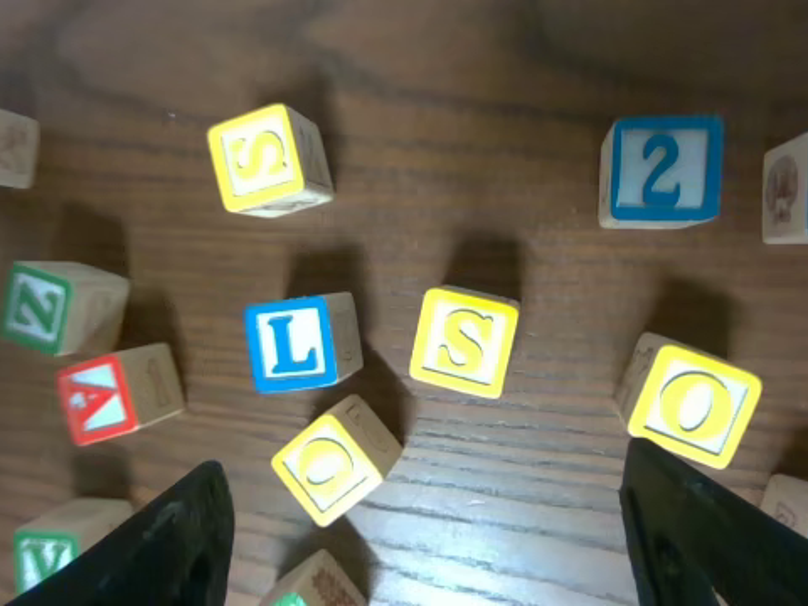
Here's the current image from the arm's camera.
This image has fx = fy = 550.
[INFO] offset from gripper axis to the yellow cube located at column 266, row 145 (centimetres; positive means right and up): -5, 4
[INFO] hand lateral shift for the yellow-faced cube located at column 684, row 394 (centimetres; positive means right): 8
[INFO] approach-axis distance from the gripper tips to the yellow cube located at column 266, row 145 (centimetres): 11
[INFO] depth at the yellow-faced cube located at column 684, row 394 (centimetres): 16
